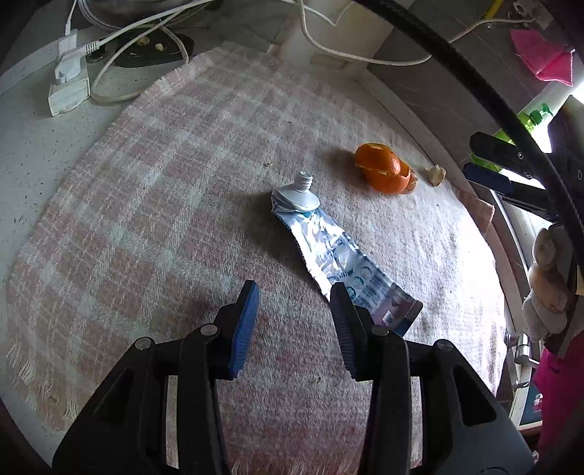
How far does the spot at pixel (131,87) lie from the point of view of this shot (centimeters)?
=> 17 cm
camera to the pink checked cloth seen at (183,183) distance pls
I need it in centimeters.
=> 15 cm
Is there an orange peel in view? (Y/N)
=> Y
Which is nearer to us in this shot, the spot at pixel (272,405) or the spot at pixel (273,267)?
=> The spot at pixel (272,405)
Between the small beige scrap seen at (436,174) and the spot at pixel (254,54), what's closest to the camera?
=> The spot at pixel (254,54)
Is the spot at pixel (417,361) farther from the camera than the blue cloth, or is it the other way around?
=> I can't see the blue cloth here.
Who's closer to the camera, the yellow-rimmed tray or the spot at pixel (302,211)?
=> I'd need a view that shows the yellow-rimmed tray, and this one doesn't.
